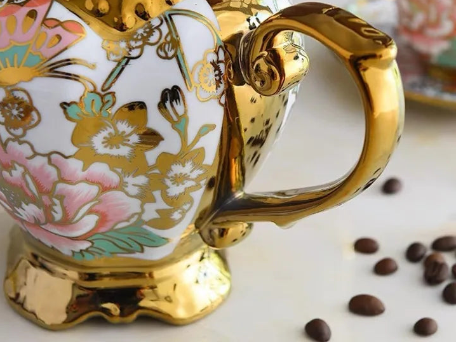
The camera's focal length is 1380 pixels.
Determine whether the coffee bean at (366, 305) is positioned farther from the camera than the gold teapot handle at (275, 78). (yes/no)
yes
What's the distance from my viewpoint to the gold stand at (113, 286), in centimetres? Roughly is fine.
48 cm
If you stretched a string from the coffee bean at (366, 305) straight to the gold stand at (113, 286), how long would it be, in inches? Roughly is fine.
4 in
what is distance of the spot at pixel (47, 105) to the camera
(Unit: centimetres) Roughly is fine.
42 cm
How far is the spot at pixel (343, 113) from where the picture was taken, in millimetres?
617 mm
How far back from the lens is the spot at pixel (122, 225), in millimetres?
450 mm
